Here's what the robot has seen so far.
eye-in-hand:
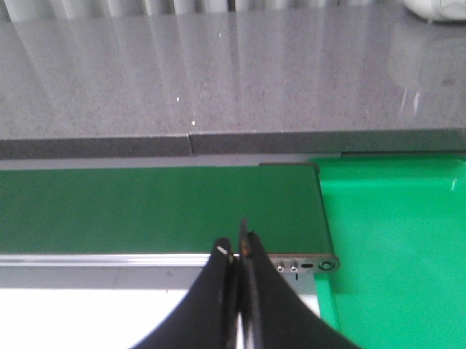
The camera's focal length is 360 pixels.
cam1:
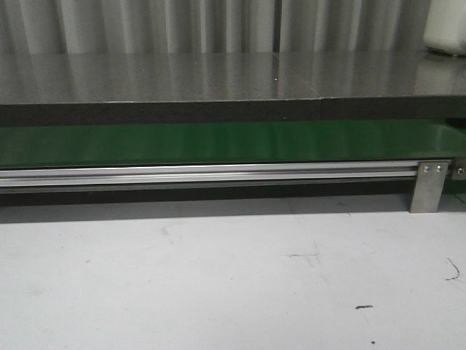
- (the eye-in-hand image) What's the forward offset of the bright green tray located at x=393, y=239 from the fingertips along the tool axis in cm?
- 30.5 cm.
